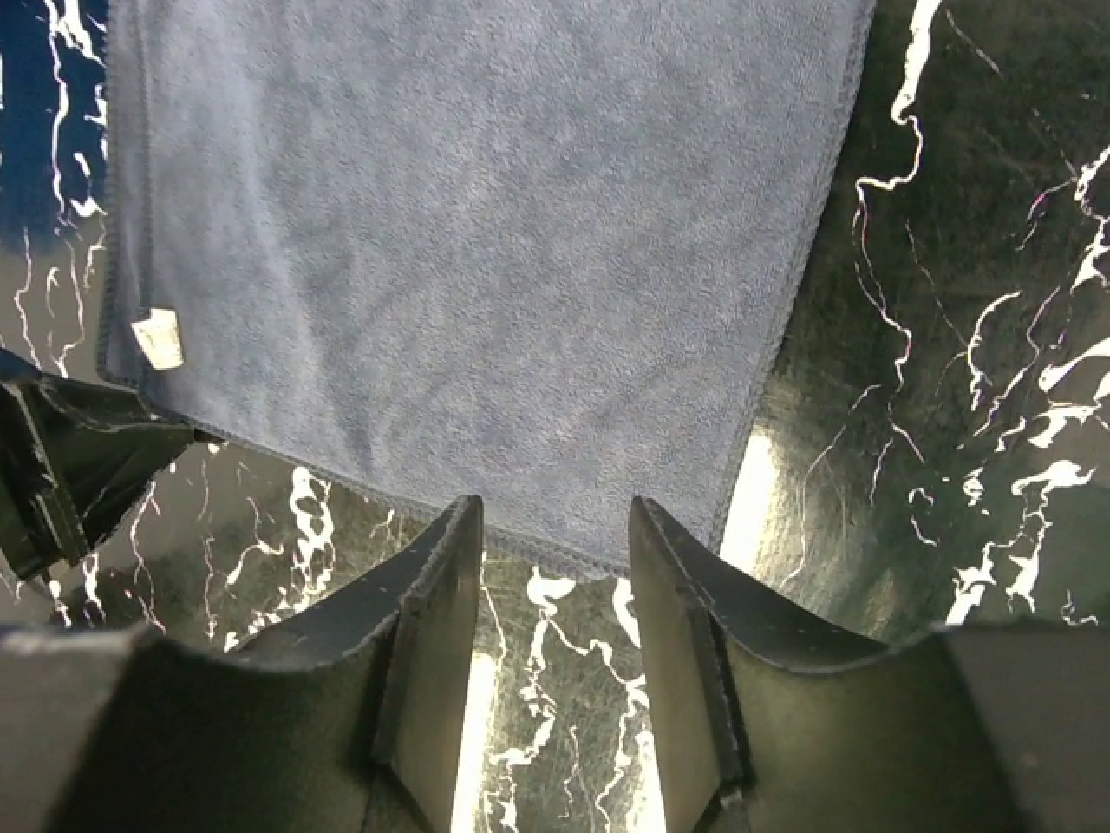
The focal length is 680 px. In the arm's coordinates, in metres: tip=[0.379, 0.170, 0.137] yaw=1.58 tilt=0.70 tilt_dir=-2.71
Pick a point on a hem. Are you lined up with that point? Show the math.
Hem: pixel (521, 542)
Spot straight below the gripper: (662, 401)
Error right in the picture ≈ -0.063 m
Error up in the picture ≈ -0.069 m
Picture right, in the arm's axes = (cos(yaw), sin(yaw)) = (cos(1.58), sin(1.58)) = (-0.009, 1.000)
Picture up, in the arm's axes = (-sin(yaw), cos(yaw)) = (-1.000, -0.009)
Move = error right × picture right + error up × picture up = -0.063 × (-0.009, 1.000) + (-0.069) × (-1.000, -0.009) = (0.070, -0.062) m
Target = tip + move = (0.379, 0.170) + (0.070, -0.062) = (0.449, 0.108) m
Distance to move = √(0.070² + (-0.062)²) = 0.094 m
Lined up (within 0.02 m)? 0.094 ≥ 0.02, so no
